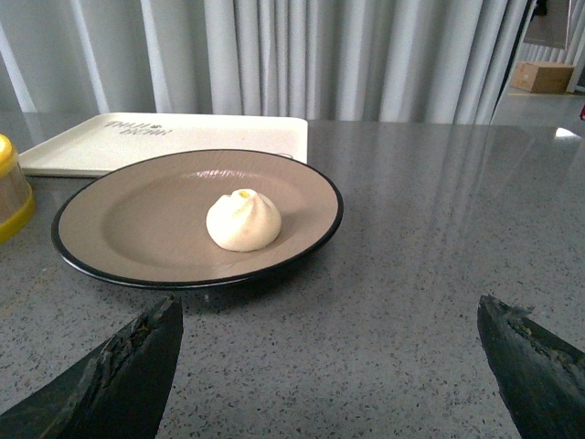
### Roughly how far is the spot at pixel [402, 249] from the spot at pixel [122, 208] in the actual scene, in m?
Roughly 0.251 m.

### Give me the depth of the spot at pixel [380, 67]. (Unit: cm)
69.9 cm.

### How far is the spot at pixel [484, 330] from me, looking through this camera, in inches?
Close to 3.8 in.

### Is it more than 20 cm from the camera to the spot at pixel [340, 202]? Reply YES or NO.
YES

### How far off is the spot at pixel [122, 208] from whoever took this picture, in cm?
Estimated at 31.4 cm.

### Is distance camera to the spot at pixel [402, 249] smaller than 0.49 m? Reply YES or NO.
YES

